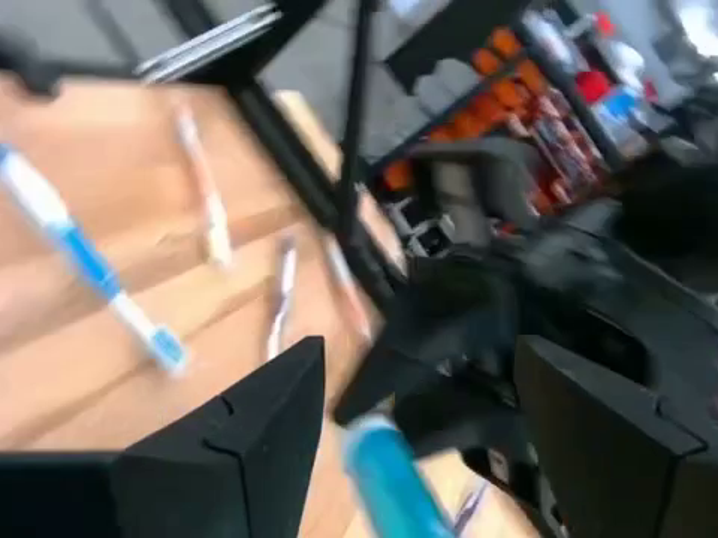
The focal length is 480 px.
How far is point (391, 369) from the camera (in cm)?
18.3
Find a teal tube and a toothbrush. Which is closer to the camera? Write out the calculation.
Teal tube: at (406, 514), depth ≈ 14.5 cm
Toothbrush: at (30, 187), depth ≈ 30.7 cm
Compare the depths: 14.5 < 30.7
Answer: teal tube
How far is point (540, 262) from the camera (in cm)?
21.5
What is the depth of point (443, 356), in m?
0.185
